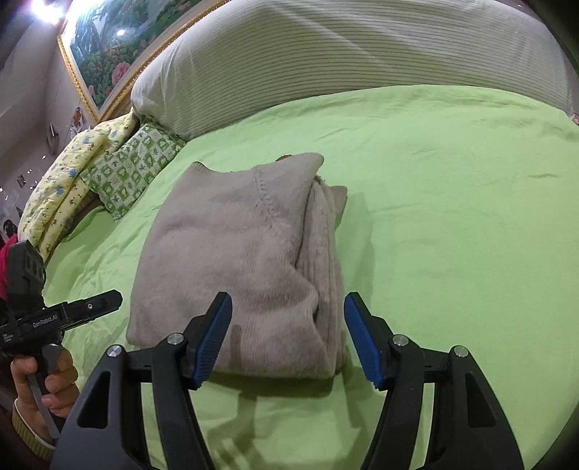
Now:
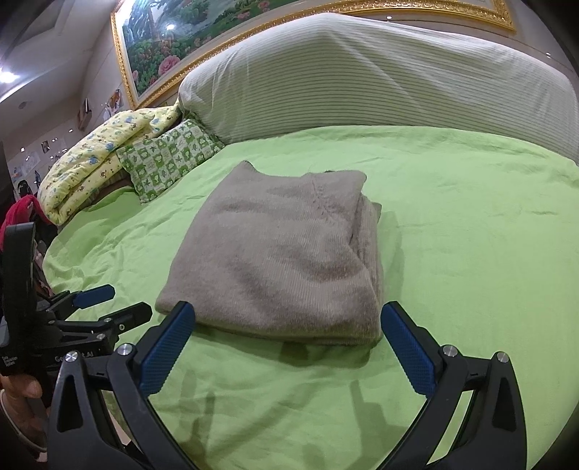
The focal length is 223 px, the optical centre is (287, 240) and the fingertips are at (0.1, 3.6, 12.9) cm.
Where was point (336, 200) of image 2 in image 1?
[279, 201]
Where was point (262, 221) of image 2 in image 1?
[202, 240]
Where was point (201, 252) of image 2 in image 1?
[149, 285]
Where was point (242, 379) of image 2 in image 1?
[209, 413]
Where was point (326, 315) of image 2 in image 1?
[265, 358]
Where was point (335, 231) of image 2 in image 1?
[275, 247]
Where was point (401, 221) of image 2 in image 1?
[371, 205]
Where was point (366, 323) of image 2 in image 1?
[311, 367]
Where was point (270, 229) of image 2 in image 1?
[208, 251]
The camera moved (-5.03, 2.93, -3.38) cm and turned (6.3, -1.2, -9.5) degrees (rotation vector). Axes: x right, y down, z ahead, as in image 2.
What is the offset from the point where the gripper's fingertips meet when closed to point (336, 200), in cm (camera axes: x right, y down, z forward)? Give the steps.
Same point in image 1: (279, 201)
Lens distortion: small
Corrected for the turn = (279, 201) rotated by (-6.3, 1.2, 9.5) degrees = (288, 225)
Parallax in x = 288 - 336 = -48 px
Pixels from centre = 288 - 287 = 1 px
Depth = (focal length * move right - pixels from centre * move ahead) / parallax = (223 * (-5.03) - 1 * (-3.38)) / (-48) = (-1121.69 - (-3.38)) / (-48) = -1118.31 / (-48) = 23.3 cm
Right of the camera = (x - centre x) * depth / focal length = (336 - 287) * 23.3 / 223 = 5.1 cm
Down from the camera = (y - centre y) * depth / focal length = (200 - 240) * 23.3 / 223 = -4.2 cm
Offset = (right, down, depth) - fingertips = (5.1, -4.2, 23.3) - (0.1, 3.6, 12.9) = (5.0, -7.8, 10.4) cm
Between the fingers? no
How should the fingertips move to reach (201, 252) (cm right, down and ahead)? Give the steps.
Same point in image 1: (149, 285)
Lens distortion: too large to triangulate
Estimated depth: about 22.0 cm
Right of the camera: about -9.0 cm
Down from the camera: about 1.3 cm
Offset = (right, down, depth) - fingertips = (-9.0, 1.3, 22.0) - (0.1, 3.6, 12.9) = (-9.1, -2.3, 9.1) cm
Between the fingers? no
